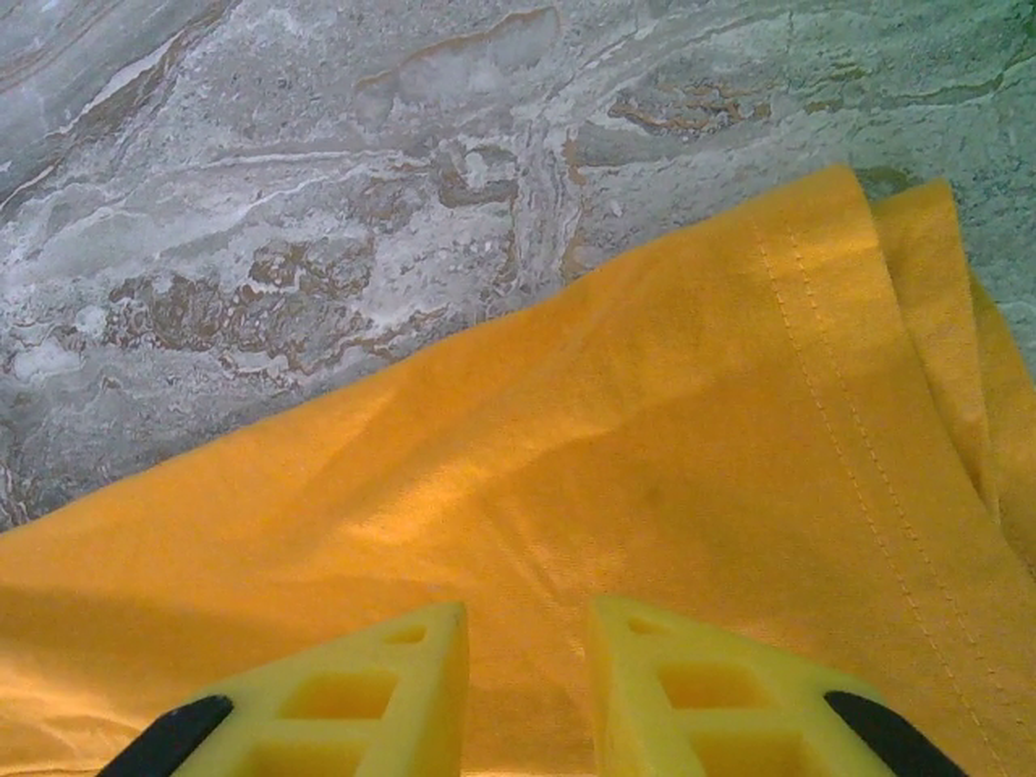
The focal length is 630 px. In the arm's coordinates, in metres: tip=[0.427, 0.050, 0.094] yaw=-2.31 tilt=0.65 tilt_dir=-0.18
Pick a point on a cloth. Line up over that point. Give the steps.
Cloth: at (761, 429)
Spot straight below the gripper: (625, 557)
Offset right in the picture ≈ 0.032 m
Offset up in the picture ≈ 0.030 m
Picture right, in the arm's axes = (cos(yaw), sin(yaw)) = (cos(-2.31), sin(-2.31)) = (-0.674, -0.739)
Picture up, in the arm's axes = (-sin(yaw), cos(yaw)) = (0.739, -0.674)
Move = offset right · picture right + offset up · picture up = 0.032 · (-0.674, -0.739) + 0.030 · (0.739, -0.674) = (0.001, -0.044) m
Target = tip + move = (0.427, 0.050) + (0.001, -0.044) = (0.428, 0.006) m
Length of the move = √(0.001² + (-0.044)²) = 0.044 m
Lined up before the move (within 0.02 m)? 0.044 ≥ 0.02, so no
